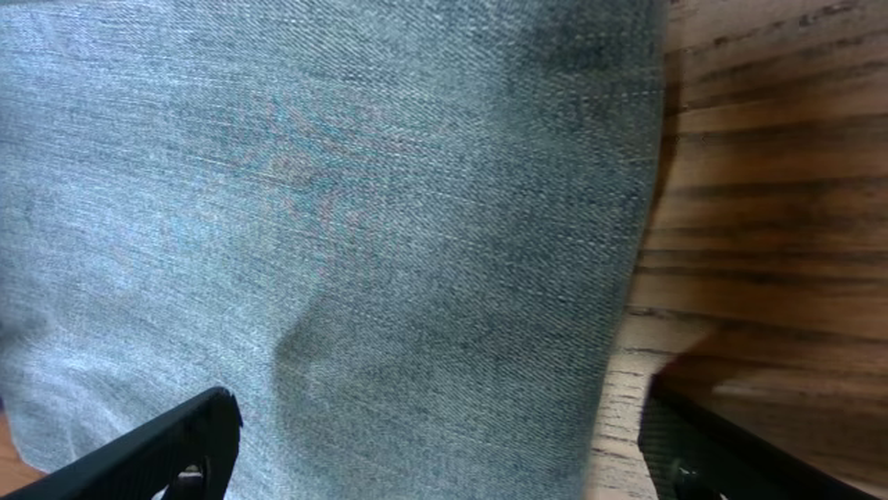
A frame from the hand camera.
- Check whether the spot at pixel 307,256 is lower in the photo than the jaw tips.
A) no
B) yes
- A) no
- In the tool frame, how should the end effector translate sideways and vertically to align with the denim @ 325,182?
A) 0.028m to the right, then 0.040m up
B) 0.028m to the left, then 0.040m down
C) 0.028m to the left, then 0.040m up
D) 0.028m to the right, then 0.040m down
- C) 0.028m to the left, then 0.040m up
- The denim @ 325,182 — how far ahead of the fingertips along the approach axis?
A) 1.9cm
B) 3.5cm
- B) 3.5cm
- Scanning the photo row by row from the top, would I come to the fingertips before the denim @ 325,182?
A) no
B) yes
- A) no
